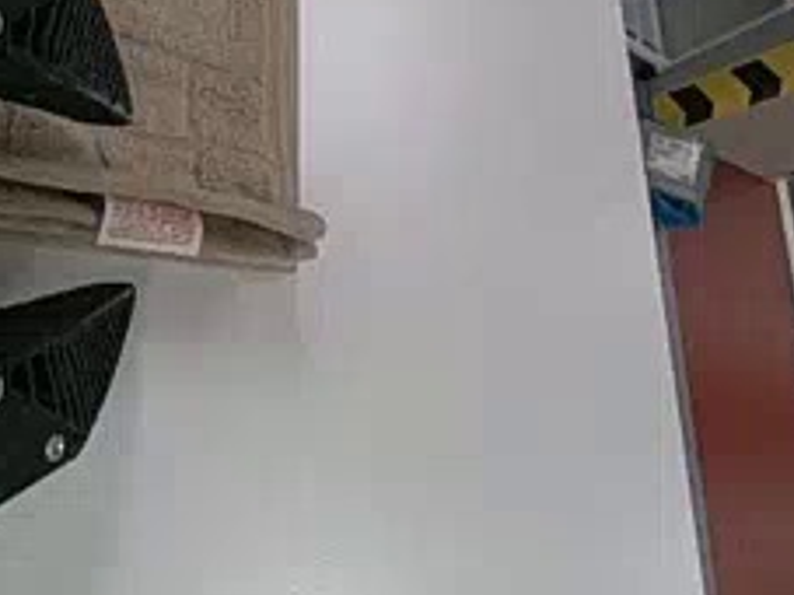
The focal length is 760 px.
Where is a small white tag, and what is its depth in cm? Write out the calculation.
Position in the image: (155, 229)
Edges: (101, 220), (201, 234)
Span in pixels = √((201 − 101)² + (234 − 220)²) = 101 px
Real span ≈ 3.0 cm
Depth = focal length × real span / span in pixels = 760 × 3.0 / 101 = 22.6 cm
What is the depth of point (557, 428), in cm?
34.5
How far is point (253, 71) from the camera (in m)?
0.274
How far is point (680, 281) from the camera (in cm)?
212.7
